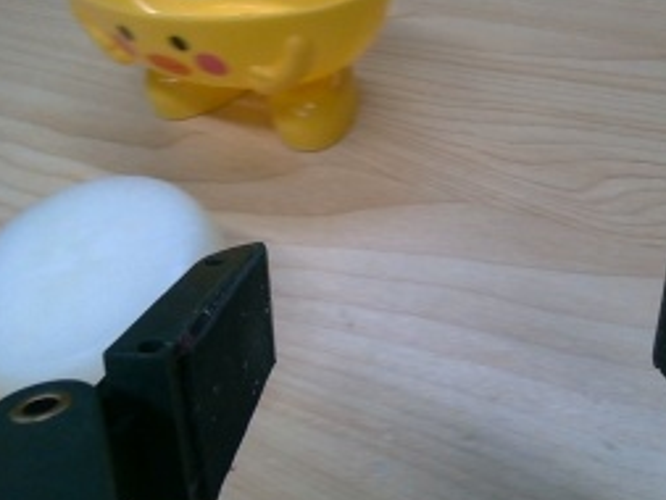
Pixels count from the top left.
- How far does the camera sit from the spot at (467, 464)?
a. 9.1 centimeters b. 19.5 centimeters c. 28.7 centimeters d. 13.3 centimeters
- d.
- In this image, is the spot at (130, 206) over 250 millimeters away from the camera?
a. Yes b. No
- b.
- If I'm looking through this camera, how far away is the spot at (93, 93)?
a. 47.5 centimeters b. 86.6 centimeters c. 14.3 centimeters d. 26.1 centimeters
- d.
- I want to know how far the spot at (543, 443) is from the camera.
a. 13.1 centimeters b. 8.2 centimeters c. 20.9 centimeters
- a.
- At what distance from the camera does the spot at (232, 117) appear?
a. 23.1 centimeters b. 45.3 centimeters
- a.
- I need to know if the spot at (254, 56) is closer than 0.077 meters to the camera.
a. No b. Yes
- a.
